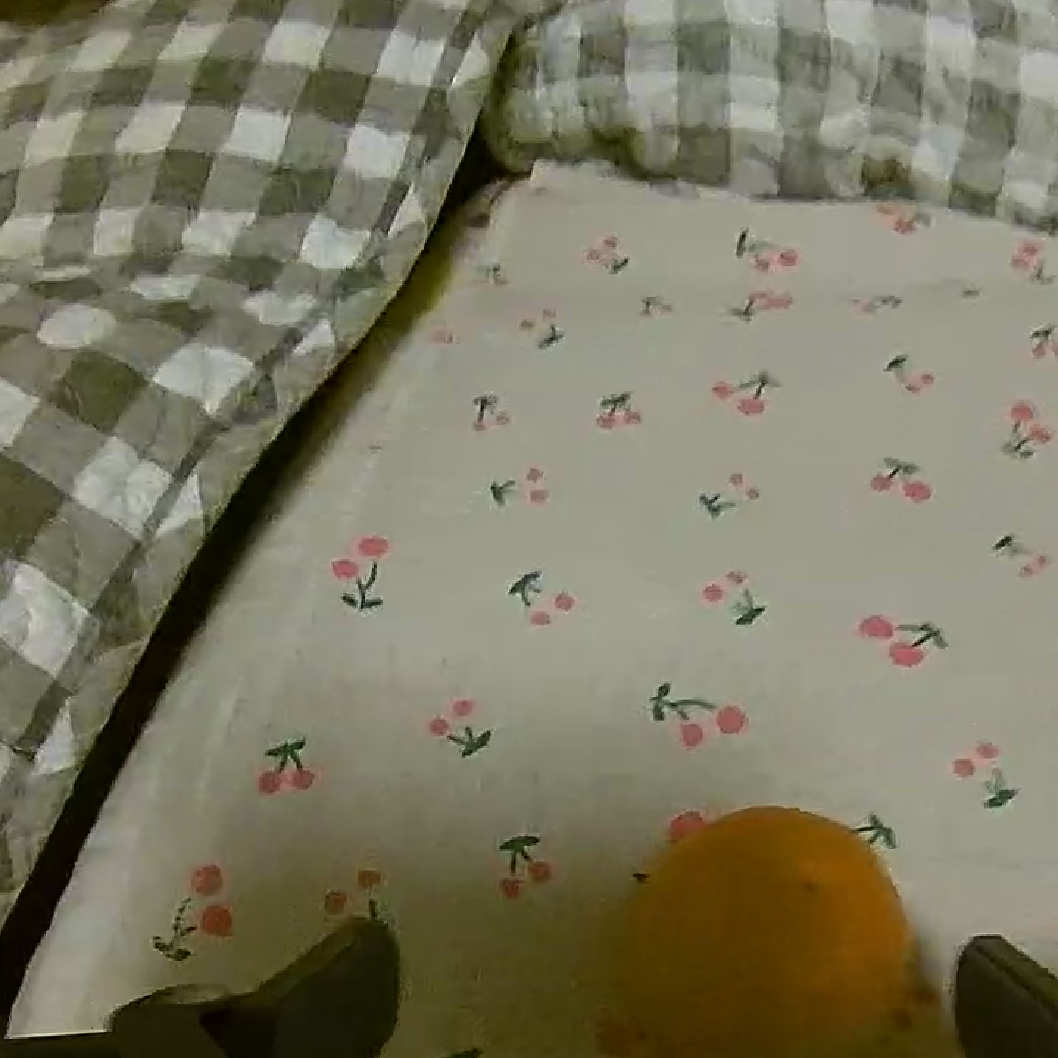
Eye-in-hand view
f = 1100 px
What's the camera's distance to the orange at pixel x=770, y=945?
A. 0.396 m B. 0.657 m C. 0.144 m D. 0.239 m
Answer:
C
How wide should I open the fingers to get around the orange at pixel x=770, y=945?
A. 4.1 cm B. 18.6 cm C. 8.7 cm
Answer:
A
